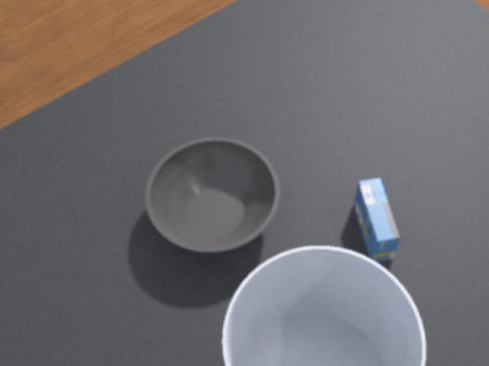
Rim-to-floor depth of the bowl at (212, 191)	32 millimeters
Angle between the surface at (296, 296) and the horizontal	85°
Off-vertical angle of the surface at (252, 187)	46°
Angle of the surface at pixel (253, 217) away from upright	47°
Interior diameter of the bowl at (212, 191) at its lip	99 millimeters
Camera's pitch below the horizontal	58°
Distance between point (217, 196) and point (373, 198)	131 millimeters
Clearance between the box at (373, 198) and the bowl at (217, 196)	63 millimeters
